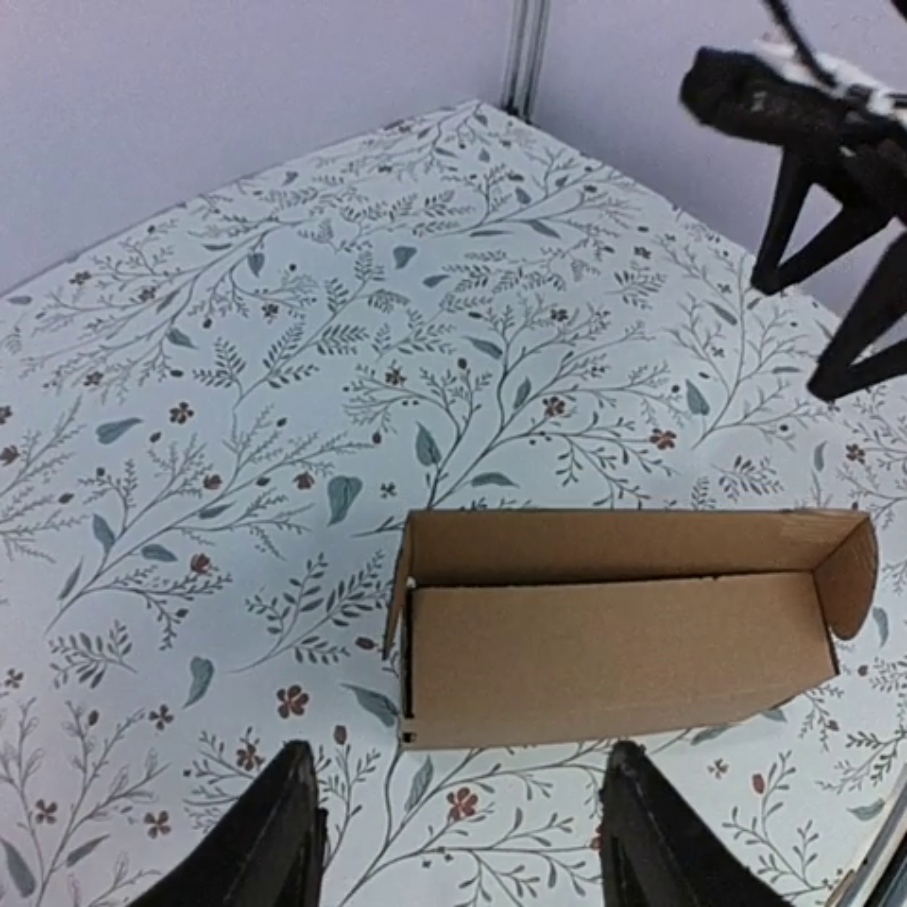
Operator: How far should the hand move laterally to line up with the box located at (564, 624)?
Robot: Right 0.038 metres.
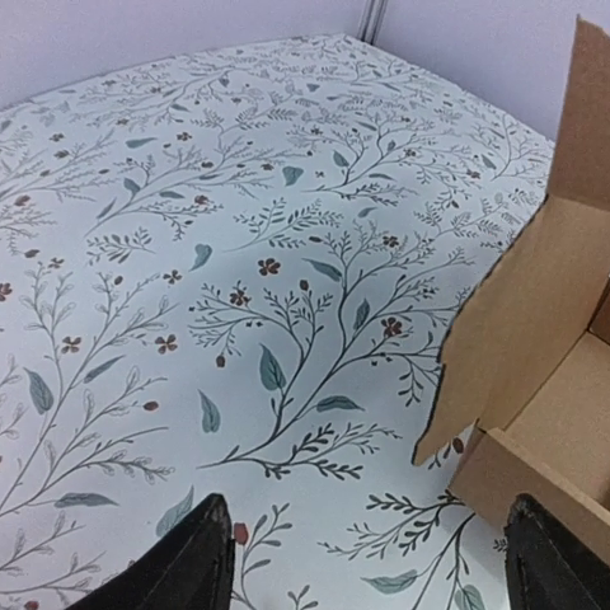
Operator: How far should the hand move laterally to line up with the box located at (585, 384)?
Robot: Right 0.141 metres.
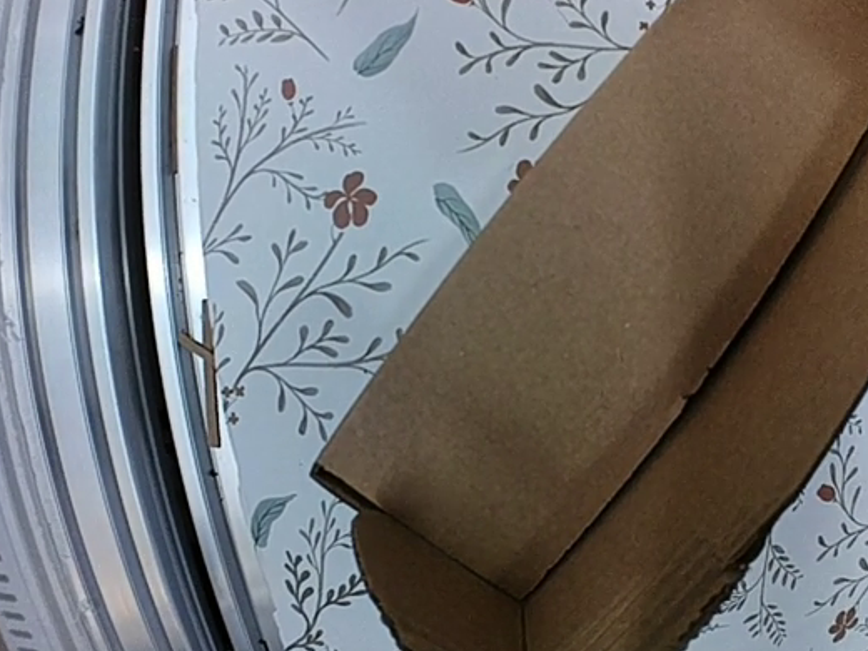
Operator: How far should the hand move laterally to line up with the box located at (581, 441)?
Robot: Right 0.011 metres.
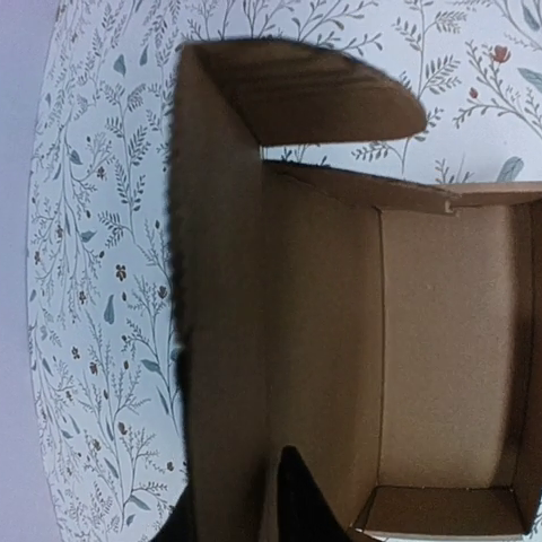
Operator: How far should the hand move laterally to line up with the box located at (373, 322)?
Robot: Right 0.061 metres.
